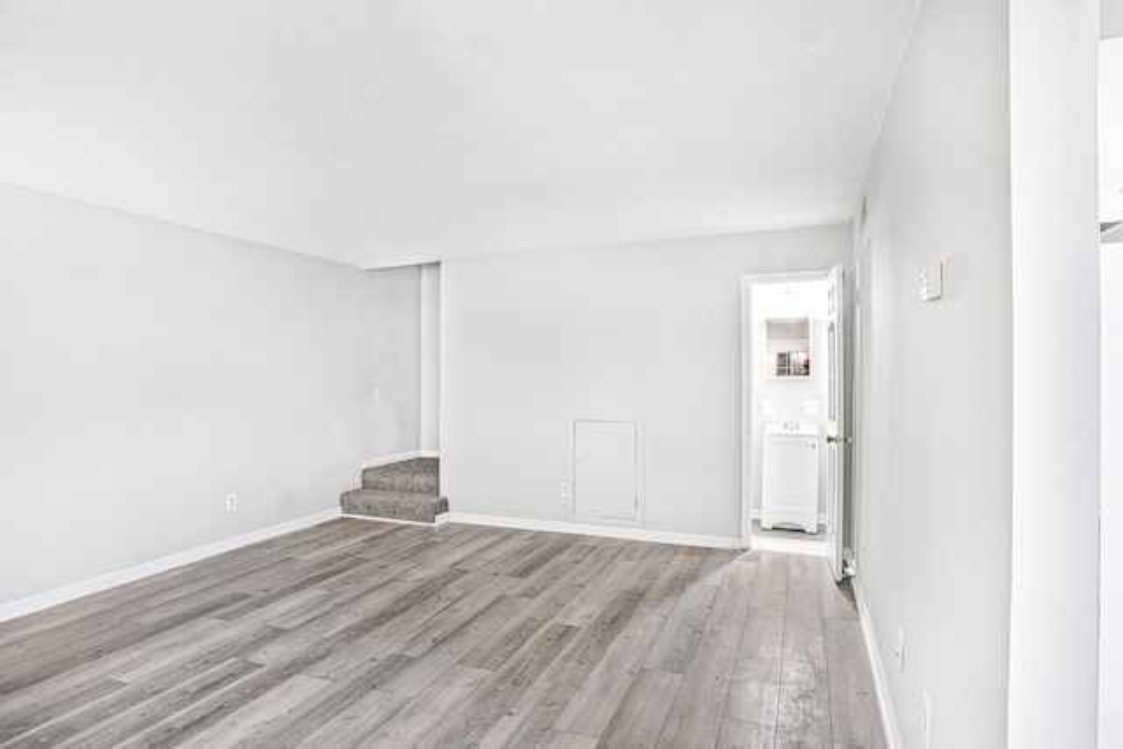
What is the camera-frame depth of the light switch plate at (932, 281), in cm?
150.9
